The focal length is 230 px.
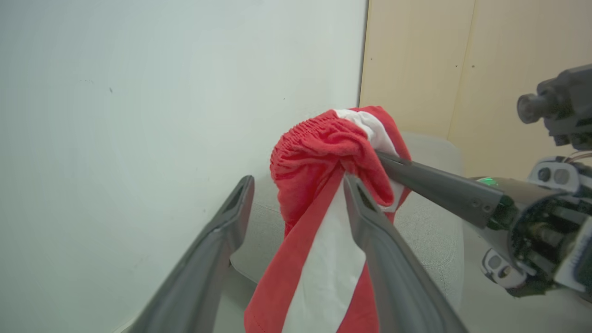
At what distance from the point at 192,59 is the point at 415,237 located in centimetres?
63.1

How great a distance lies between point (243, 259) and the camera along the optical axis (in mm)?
564

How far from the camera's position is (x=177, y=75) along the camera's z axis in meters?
0.51

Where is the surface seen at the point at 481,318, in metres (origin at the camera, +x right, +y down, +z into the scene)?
(0.525, 0.401, 0.613)

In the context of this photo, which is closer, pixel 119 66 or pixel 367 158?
pixel 367 158

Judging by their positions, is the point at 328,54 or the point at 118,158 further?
the point at 328,54

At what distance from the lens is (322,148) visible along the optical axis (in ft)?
0.45

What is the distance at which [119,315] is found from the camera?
1.586 feet

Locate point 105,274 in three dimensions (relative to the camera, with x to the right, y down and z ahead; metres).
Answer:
(-0.392, 0.198, 0.447)

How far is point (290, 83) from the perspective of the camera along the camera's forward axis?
896 millimetres

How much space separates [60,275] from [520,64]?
1704mm

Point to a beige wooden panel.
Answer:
[416,60]

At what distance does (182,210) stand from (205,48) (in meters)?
0.41

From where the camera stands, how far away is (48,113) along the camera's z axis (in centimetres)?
33.3

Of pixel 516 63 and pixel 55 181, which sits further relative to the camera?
pixel 516 63

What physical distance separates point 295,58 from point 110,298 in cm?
93.5

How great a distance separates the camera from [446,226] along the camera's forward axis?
48.5 centimetres

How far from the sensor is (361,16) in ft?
4.49
